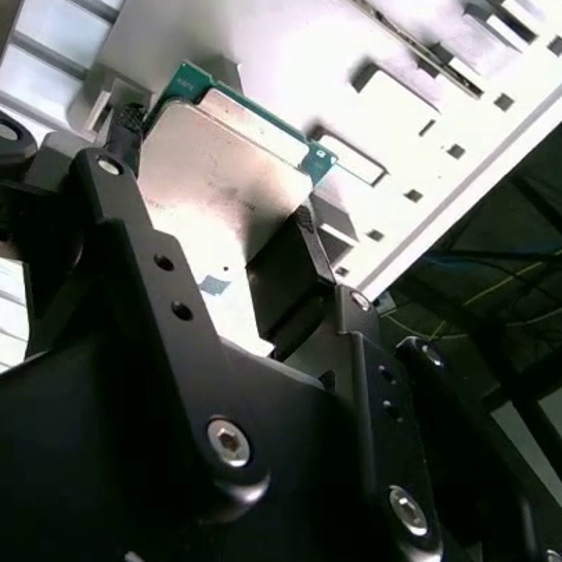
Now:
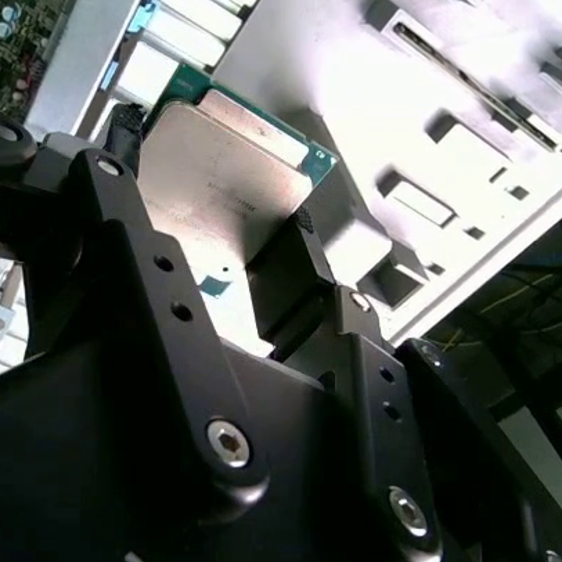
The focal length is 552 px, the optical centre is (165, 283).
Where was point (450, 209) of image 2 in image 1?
[381, 167]
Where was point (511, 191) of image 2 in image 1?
[448, 150]
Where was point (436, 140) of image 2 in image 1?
[358, 89]
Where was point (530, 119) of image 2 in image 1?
[452, 63]
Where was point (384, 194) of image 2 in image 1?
hidden
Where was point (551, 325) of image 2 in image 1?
[536, 318]
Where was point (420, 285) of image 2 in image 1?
[350, 247]
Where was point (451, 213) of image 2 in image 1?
[382, 171]
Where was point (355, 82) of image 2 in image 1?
[268, 26]
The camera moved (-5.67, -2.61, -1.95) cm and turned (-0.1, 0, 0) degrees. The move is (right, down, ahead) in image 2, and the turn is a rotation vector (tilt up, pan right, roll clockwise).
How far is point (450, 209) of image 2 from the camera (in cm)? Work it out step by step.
Match in image 1: (381, 167)
Lens distortion: small
With the camera's turn undone = (381, 167) rotated by (0.1, 0, 0) degrees = (381, 166)
Shift in x = 381 − 450 = -69 px
Pixels from centre = 381 − 165 = 216 px
Depth = (focal length × move right − pixels from centre × move ahead) / shift = (552 × (-5.67) − 216 × (-1.95)) / (-69) = (-3129.84 − (-421.2)) / (-69) = -2708.64 / (-69) = 39.3 cm
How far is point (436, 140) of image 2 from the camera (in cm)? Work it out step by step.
Match in image 1: (358, 89)
Lens distortion: small
With the camera's turn undone = (358, 89) rotated by (0.1, 0, 0) degrees = (358, 88)
Shift in x = 358 − 436 = -78 px
Pixels from centre = 358 − 165 = 193 px
Depth = (focal length × move right − pixels from centre × move ahead) / shift = (552 × (-5.67) − 193 × (-1.95)) / (-78) = (-3129.84 − (-376.35)) / (-78) = -2753.49 / (-78) = 35.3 cm
